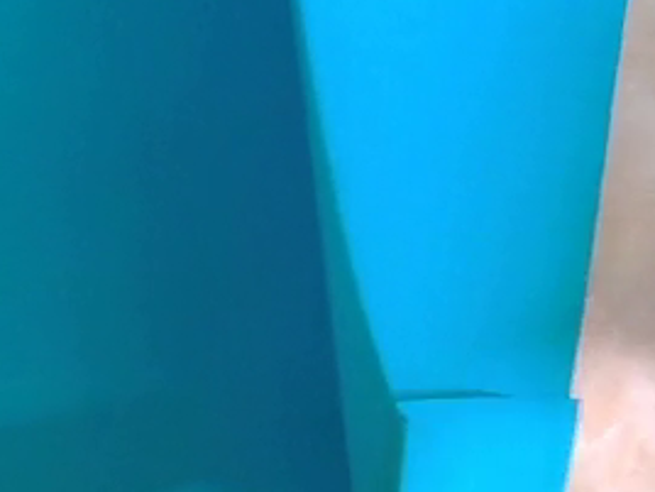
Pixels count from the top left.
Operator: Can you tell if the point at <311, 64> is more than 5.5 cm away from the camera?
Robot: Yes.
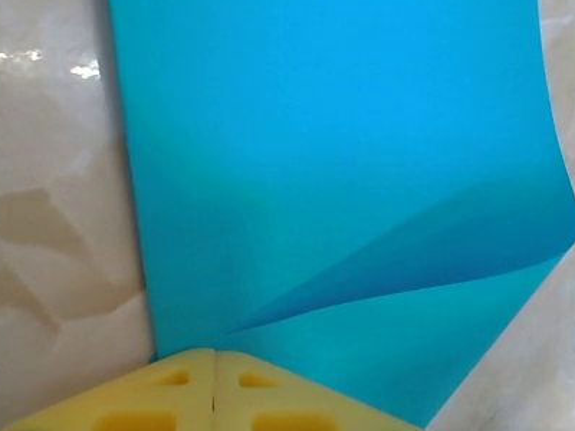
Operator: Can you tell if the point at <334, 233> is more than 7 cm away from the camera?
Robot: Yes.
